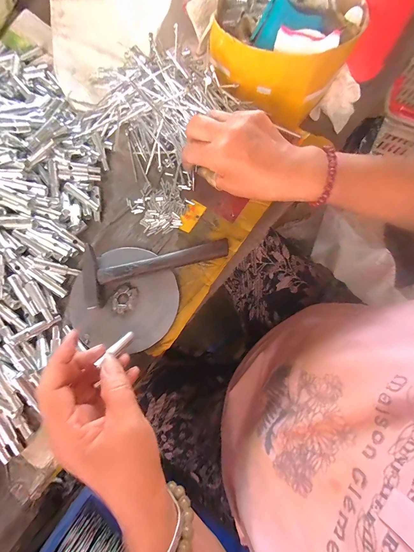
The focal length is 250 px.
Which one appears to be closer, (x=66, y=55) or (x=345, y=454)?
(x=345, y=454)

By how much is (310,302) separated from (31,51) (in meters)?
0.627

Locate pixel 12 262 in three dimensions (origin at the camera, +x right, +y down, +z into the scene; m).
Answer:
(-0.227, -0.015, 0.294)

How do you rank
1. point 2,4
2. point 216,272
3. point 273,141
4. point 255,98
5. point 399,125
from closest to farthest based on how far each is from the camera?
point 273,141 → point 216,272 → point 255,98 → point 2,4 → point 399,125

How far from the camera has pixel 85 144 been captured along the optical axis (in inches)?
14.12

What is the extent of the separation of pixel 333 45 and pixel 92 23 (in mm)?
400

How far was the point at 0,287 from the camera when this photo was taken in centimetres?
28.5

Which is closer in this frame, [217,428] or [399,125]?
[217,428]

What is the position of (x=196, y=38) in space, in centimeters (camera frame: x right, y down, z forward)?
(-1.7, -36.8, 39.2)

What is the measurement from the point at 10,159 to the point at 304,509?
46.5cm

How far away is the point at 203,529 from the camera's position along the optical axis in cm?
26.0

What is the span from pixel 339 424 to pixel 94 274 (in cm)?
29.4

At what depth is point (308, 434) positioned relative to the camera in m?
0.247

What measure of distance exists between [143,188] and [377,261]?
0.670 meters

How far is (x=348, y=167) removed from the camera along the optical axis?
0.872ft

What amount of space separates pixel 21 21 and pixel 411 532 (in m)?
0.748

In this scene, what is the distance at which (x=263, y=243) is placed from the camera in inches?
18.47

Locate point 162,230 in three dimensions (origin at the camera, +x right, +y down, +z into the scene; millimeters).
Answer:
(-58, -59, 333)

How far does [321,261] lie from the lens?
2.427ft

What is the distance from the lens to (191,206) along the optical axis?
34.3 cm

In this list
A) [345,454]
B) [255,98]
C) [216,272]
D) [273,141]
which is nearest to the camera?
[345,454]

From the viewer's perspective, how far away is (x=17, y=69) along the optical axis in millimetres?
394

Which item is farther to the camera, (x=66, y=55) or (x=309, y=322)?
(x=66, y=55)
